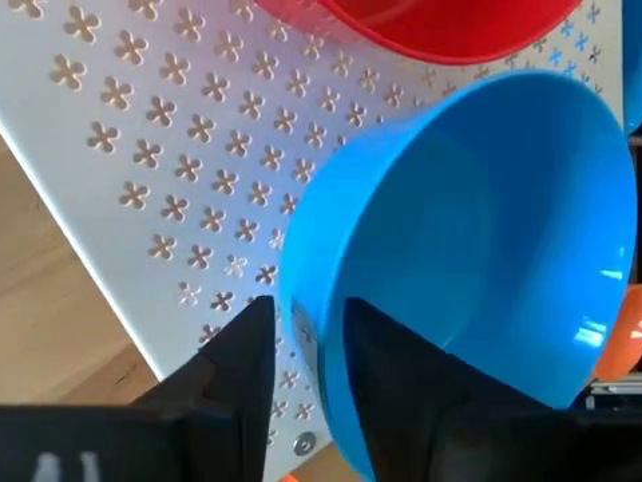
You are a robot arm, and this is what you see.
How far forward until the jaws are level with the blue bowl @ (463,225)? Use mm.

~55 millimeters

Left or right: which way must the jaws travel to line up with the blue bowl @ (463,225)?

right

